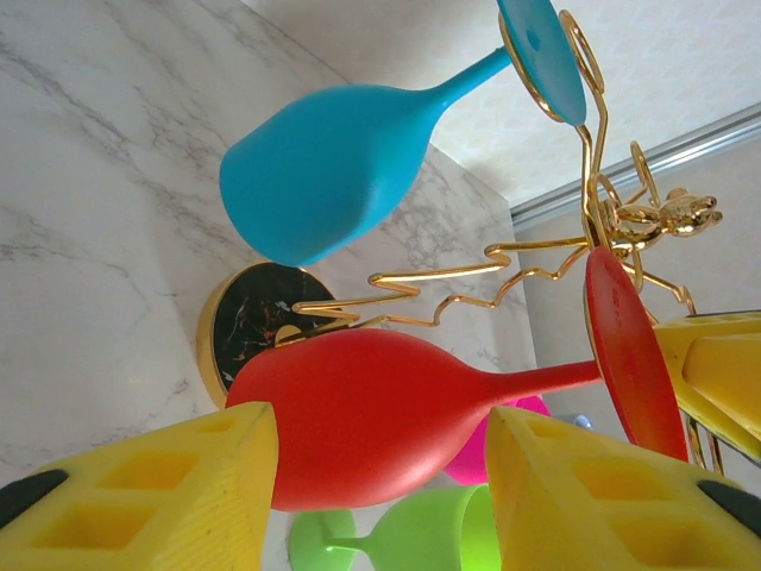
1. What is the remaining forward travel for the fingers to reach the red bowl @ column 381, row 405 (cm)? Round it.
7 cm more.
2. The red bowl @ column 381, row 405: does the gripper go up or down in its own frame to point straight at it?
The gripper should go down.
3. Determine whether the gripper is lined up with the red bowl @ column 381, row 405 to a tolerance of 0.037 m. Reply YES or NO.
NO
